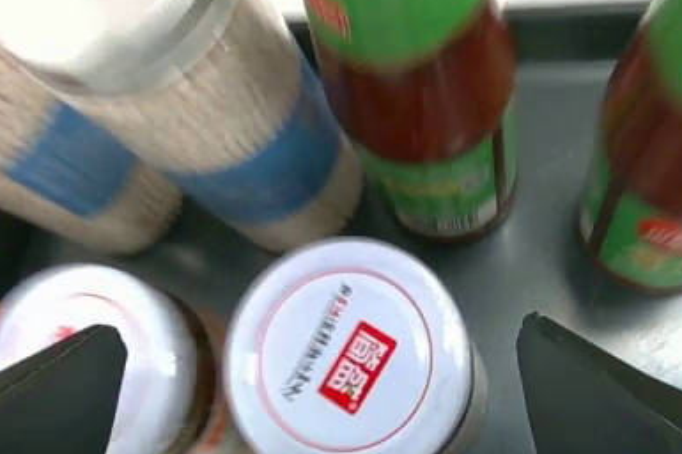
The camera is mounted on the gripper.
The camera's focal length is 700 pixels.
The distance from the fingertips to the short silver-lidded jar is 24 mm.
